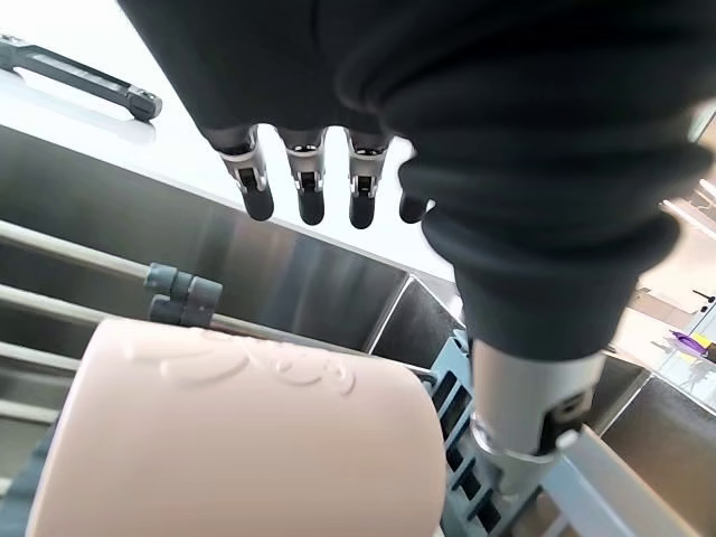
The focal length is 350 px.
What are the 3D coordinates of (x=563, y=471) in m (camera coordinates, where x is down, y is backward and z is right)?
(0.074, -0.142, 0.080)

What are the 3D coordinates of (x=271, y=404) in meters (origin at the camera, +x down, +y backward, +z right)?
(0.031, -0.095, -0.025)

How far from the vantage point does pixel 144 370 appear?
8.7 centimetres

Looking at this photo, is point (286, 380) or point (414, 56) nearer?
point (414, 56)

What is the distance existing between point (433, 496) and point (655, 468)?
1.389 ft

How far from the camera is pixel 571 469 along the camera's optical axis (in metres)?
0.14

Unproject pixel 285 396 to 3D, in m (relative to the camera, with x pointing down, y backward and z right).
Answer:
(0.030, -0.098, -0.022)

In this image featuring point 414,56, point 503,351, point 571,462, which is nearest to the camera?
point 414,56

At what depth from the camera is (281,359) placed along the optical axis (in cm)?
10.5

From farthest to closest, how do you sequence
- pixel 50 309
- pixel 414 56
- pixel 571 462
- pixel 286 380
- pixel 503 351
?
pixel 50 309, pixel 571 462, pixel 286 380, pixel 503 351, pixel 414 56

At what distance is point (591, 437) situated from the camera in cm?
15.8

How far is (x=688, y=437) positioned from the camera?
0.37 m

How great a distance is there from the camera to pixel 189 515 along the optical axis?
79 millimetres

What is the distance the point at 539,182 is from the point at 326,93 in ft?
0.16

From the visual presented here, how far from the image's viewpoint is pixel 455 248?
6.3 cm

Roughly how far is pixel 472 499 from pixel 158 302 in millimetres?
185

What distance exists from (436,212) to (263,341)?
7.1 cm

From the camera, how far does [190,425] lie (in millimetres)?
83

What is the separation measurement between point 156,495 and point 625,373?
466 mm

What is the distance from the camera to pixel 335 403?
10.4 centimetres

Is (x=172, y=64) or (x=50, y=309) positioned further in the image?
(x=50, y=309)

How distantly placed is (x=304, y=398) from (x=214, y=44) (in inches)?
3.32
